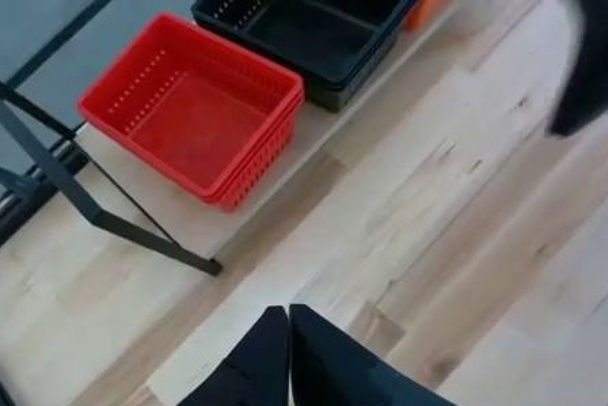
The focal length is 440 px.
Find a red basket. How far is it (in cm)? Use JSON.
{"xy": [193, 101], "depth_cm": 41.3}
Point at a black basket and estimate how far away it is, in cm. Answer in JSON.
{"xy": [329, 38], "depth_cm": 39.8}
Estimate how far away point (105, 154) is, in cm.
43.0
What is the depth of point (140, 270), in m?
0.427
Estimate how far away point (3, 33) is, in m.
1.926
